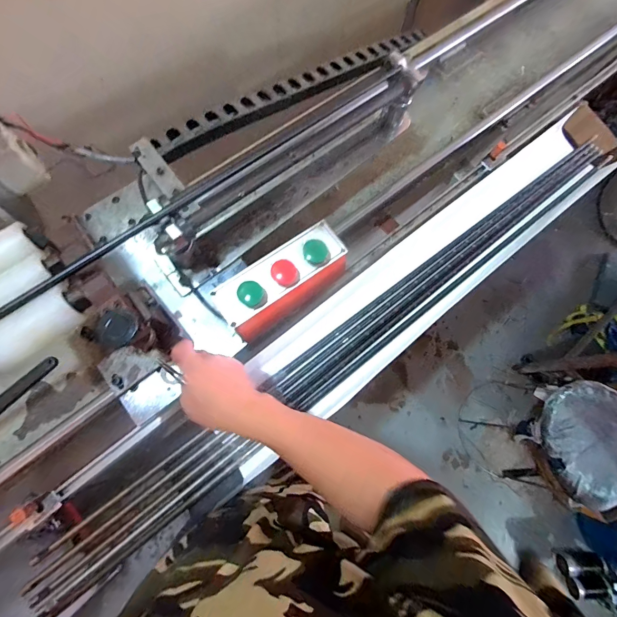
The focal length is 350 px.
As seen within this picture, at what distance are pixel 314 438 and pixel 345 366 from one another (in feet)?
0.69

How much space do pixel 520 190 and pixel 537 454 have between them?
3.448 ft

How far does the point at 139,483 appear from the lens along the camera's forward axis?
21.92 inches

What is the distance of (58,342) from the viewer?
68.5 cm

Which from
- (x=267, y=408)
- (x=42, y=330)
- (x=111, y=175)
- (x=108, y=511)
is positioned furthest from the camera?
(x=111, y=175)

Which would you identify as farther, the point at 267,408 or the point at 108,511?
the point at 108,511

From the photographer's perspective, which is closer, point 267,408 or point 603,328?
point 267,408

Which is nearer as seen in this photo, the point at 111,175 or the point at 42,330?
the point at 42,330

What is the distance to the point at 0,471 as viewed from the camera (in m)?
0.60

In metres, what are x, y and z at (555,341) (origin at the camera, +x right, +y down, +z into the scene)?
(0.955, 0.124, 1.347)

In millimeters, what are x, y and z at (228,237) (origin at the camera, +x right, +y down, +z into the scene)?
(-145, -133, 641)

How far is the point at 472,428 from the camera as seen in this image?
51.40 inches

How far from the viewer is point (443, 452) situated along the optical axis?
4.311 feet

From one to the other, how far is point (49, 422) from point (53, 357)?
116mm

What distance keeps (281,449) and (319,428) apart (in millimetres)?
49

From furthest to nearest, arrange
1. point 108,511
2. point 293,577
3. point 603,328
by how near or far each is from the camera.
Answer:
1. point 603,328
2. point 108,511
3. point 293,577

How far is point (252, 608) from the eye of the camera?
0.822 feet

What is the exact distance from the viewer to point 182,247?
56.3cm

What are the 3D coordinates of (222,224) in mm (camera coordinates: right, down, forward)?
(-153, -153, 629)

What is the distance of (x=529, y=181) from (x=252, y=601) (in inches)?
32.21

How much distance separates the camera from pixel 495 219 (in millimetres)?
683

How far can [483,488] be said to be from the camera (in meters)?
1.27

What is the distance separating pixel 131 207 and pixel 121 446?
44.9 centimetres
